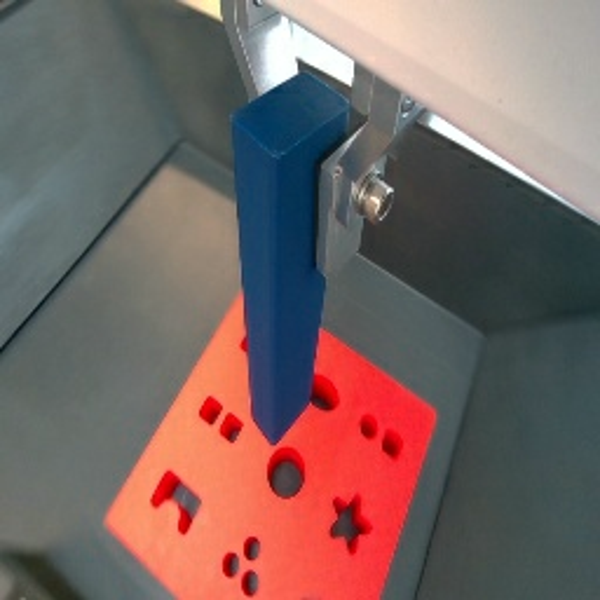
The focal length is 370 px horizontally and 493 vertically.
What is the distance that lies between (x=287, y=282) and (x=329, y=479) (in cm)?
24.0

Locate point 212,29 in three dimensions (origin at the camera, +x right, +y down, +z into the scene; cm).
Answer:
(-10.3, -25.8, 46.1)

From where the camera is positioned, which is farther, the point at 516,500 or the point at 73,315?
the point at 73,315

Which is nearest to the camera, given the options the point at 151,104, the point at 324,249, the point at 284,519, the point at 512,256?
the point at 324,249

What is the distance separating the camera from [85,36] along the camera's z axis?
49.0 cm

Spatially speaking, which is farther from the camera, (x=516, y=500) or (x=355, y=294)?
(x=355, y=294)

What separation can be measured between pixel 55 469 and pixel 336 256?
393 mm

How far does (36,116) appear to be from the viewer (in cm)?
45.4

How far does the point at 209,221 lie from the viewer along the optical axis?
514 millimetres

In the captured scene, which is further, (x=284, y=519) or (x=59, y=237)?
(x=59, y=237)

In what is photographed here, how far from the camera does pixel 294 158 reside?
112 millimetres

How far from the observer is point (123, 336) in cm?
44.5

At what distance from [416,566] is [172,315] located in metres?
0.344

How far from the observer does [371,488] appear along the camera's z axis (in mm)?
340

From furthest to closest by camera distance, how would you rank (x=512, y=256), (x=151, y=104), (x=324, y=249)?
(x=151, y=104), (x=512, y=256), (x=324, y=249)

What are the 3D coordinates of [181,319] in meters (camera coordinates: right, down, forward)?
(-0.139, 0.019, 0.455)

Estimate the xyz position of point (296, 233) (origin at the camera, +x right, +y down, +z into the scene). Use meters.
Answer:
(0.001, -0.018, 0.131)

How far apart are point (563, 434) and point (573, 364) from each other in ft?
0.203

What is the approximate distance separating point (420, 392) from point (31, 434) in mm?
439

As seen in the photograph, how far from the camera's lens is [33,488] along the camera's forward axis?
1.236ft

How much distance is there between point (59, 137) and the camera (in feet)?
1.537

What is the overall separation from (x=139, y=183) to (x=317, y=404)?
1.157 ft

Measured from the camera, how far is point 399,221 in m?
0.451
